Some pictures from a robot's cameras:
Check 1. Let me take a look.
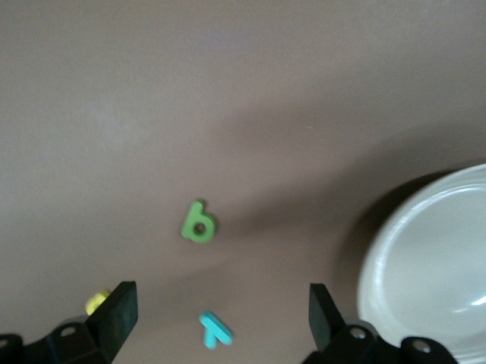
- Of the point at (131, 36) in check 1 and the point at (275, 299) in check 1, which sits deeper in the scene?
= point at (275, 299) in check 1
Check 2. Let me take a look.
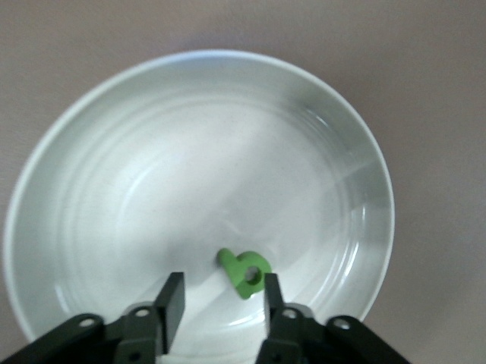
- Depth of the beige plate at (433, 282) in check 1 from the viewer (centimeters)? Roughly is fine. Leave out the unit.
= 24
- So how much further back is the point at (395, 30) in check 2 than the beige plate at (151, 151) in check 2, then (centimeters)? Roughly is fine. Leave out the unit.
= 3
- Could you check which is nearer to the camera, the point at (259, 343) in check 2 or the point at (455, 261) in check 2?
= point at (259, 343) in check 2
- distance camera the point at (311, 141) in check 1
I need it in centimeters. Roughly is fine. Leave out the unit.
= 23
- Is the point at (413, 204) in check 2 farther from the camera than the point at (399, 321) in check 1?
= No.
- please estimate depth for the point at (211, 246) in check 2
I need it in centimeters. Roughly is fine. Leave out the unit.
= 17
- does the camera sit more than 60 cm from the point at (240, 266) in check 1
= No.
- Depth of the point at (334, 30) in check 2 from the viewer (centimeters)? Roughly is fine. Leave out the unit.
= 17
